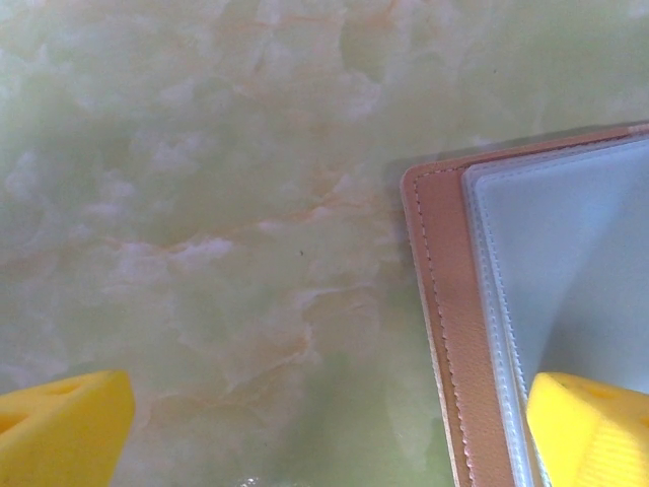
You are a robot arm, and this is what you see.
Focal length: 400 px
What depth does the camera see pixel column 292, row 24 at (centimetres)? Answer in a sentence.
Pixel column 292, row 24 is at a depth of 11.9 centimetres.
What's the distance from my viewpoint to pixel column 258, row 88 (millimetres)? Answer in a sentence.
The distance from the camera to pixel column 258, row 88 is 118 millimetres.
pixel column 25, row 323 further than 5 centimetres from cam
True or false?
True.
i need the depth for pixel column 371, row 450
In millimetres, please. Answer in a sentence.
Pixel column 371, row 450 is at a depth of 106 millimetres.
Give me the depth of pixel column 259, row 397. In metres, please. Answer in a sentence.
Measured from the camera, pixel column 259, row 397 is 0.110 metres away.
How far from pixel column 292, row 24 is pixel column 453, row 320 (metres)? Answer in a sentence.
The direct distance between pixel column 453, row 320 and pixel column 292, row 24 works out to 0.097 metres.
